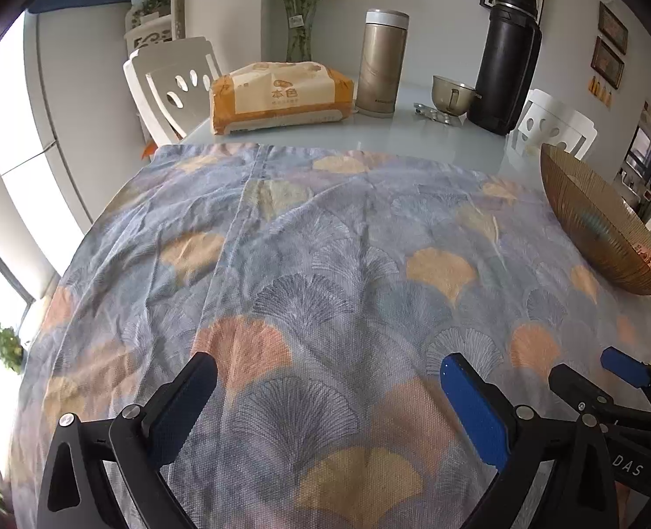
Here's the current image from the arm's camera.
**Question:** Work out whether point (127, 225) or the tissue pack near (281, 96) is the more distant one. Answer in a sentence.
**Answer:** Between point (127, 225) and the tissue pack near (281, 96), the object deeper in the scene is the tissue pack near (281, 96).

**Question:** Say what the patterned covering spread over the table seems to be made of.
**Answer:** Fabric

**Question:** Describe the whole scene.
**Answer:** A table in a bright room is partly covered by a wrinkled grey-blue cloth with orange and yellow shell shapes. An orange-and-cream pack, a metallic tumbler, a small metal cup and a tall black bottle stand toward the back, with a large brown bowl on the right. White chairs are around the table, and black and blue gripper parts reach in from the bottom and right.

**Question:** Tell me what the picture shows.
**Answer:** A table partly covered by a shell-patterned cloth, with a soft pack, bottles, a small metal cup and a large bowl on it, and black gripper jaws in the foreground.

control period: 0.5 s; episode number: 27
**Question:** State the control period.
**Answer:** 0.5 s

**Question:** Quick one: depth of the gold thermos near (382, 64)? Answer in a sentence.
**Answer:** Relative to the camera, the gold thermos near (382, 64) sits at a depth of 33.5 centimeters.

